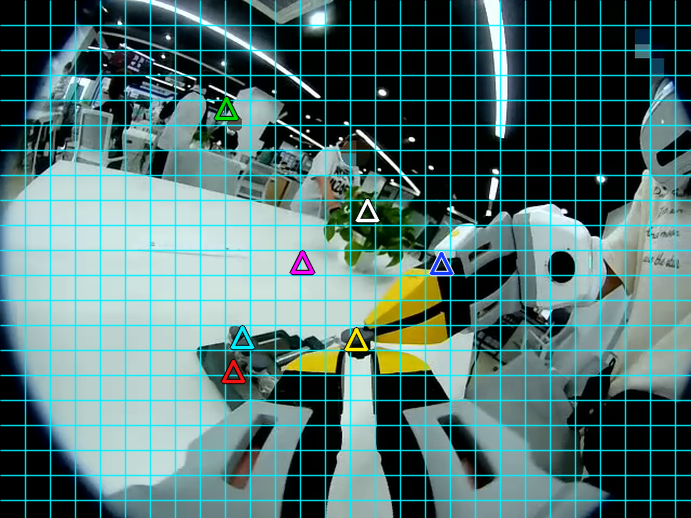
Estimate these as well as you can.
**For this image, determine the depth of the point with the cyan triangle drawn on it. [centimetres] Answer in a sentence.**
From the viewpoint of this photo, the point with the cyan triangle drawn on it is 20.5 cm away.

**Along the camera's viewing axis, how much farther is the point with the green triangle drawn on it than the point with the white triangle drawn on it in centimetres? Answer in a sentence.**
Along the viewing axis, the point with the green triangle drawn on it lies beyond the point with the white triangle drawn on it by 362.6 cm.

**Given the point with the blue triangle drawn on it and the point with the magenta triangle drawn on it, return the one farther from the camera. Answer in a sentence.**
When the point with the blue triangle drawn on it and the point with the magenta triangle drawn on it are compared by camera distance, the farther is the point with the magenta triangle drawn on it.

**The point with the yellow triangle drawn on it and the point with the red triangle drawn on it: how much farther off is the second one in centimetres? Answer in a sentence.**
In this image, the point with the red triangle drawn on it is behind the point with the yellow triangle drawn on it by roughly 6.4 cm.

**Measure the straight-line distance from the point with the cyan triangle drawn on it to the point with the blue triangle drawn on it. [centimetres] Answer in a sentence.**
The vector from the point with the cyan triangle drawn on it to the point with the blue triangle drawn on it has a length of 20.2 cm.

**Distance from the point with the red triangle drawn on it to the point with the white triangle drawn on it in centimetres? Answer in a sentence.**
The point with the red triangle drawn on it lies at a distance from the point with the white triangle drawn on it of about 68.2 cm.

